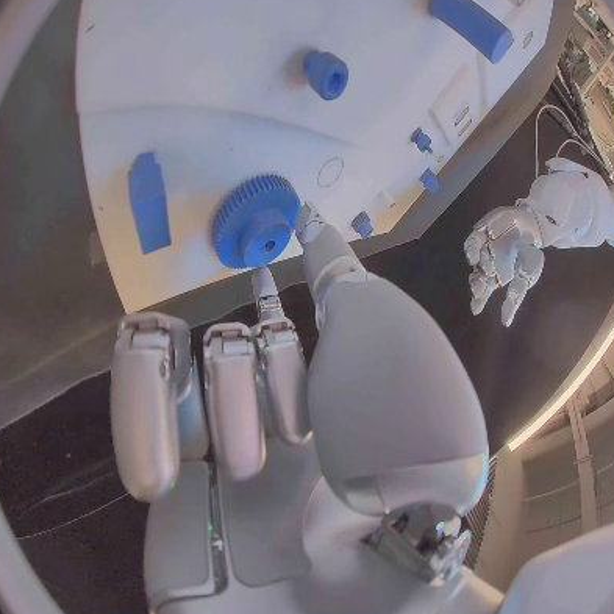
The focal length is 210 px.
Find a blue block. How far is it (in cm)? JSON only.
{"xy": [149, 199], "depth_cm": 5.1}
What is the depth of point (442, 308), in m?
0.987
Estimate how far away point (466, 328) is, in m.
0.940
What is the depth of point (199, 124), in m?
0.064
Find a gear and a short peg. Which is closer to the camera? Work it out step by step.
Gear: pixel (255, 222), depth ≈ 11.1 cm
Short peg: pixel (327, 75), depth ≈ 5.6 cm
Compare the depths: 5.6 < 11.1
Answer: short peg
